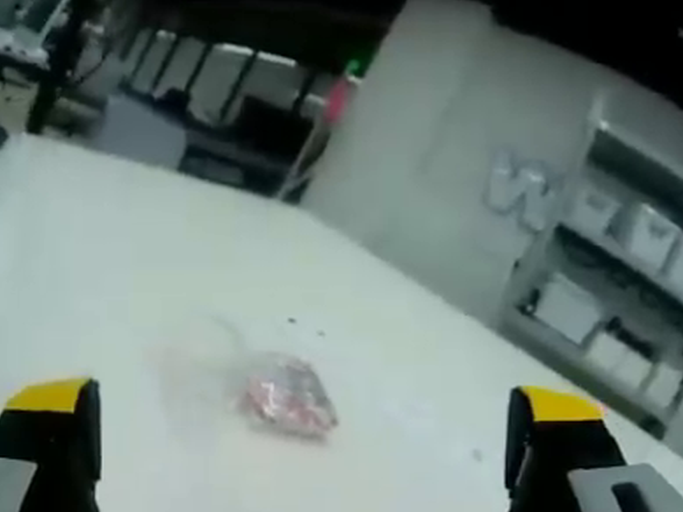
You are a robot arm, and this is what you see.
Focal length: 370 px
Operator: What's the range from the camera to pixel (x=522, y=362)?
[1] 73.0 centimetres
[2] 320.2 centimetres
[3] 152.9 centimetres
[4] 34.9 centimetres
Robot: [1]
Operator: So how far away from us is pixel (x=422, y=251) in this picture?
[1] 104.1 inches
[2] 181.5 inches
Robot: [1]
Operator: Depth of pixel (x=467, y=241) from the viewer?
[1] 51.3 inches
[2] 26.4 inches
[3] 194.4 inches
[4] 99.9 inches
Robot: [4]
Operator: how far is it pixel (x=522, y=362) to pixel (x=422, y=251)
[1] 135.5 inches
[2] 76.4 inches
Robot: [2]
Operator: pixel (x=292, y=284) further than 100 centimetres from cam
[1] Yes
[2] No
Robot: [2]
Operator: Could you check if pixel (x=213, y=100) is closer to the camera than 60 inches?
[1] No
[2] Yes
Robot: [1]
